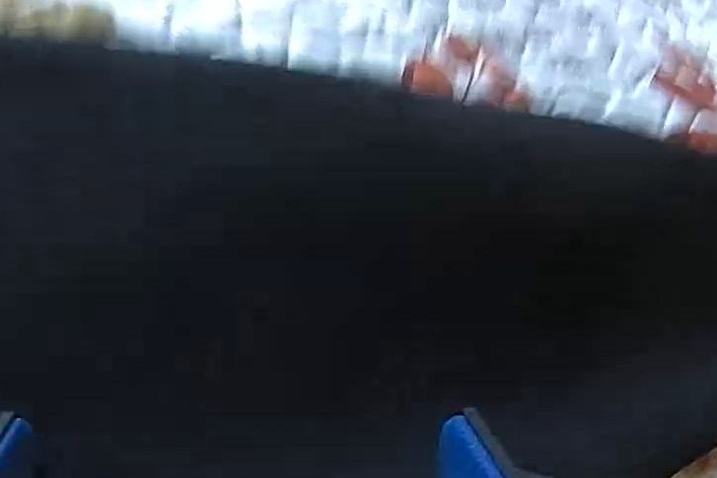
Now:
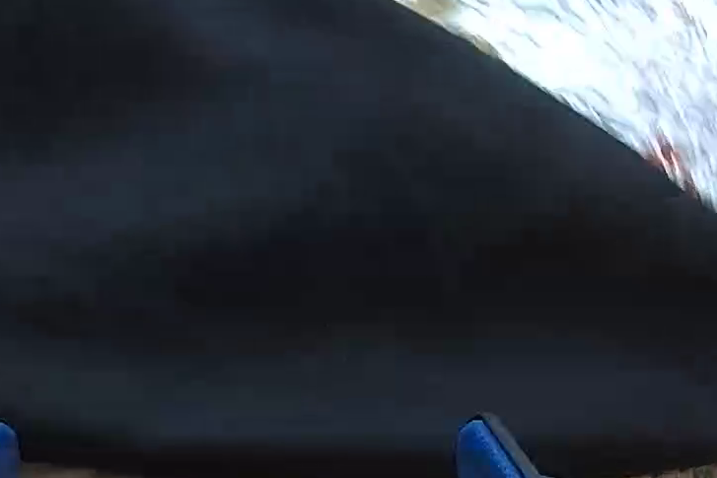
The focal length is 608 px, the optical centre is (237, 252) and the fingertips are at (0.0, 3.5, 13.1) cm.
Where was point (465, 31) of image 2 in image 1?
[55, 0]
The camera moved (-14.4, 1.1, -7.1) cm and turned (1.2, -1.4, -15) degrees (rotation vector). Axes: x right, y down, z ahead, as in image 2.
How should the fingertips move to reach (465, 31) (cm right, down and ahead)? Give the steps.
Same point in image 1: (55, 0)
Lens distortion: too large to triangulate
Depth ≈ 26.5 cm
Right of the camera ≈ 11.0 cm
Down from the camera ≈ -10.7 cm
Offset = (right, down, depth) - fingertips = (11.0, -10.7, 26.5) - (0.0, 3.5, 13.1) = (11.0, -14.2, 13.4) cm
Between the fingers? no
